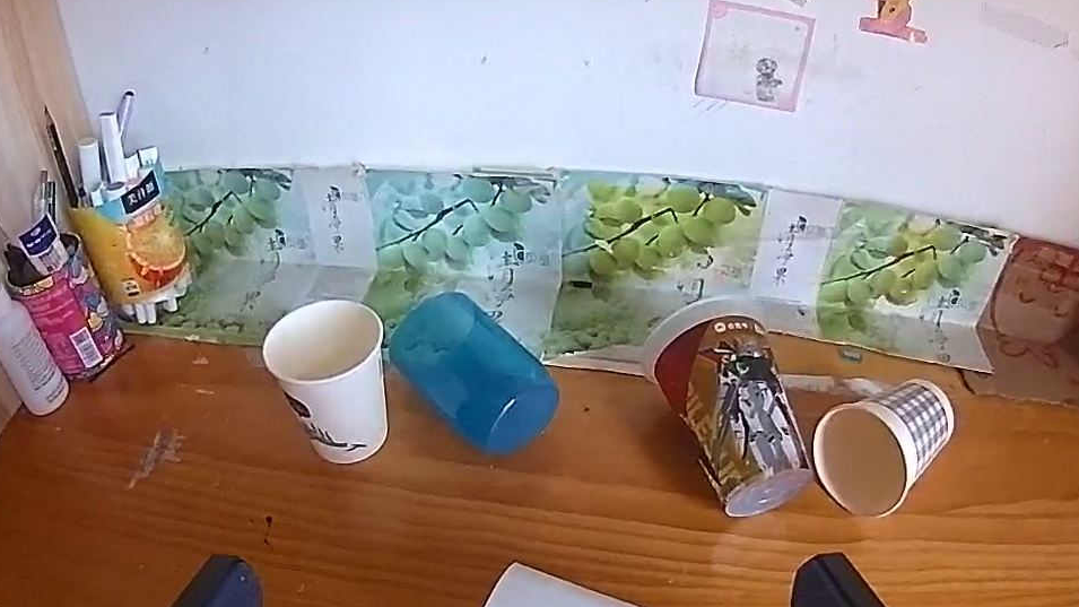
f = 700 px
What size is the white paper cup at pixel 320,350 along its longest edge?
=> Roughly 0.100 metres.
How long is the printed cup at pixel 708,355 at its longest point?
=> Approximately 0.129 metres.
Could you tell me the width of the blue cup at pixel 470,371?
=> Approximately 0.065 metres.
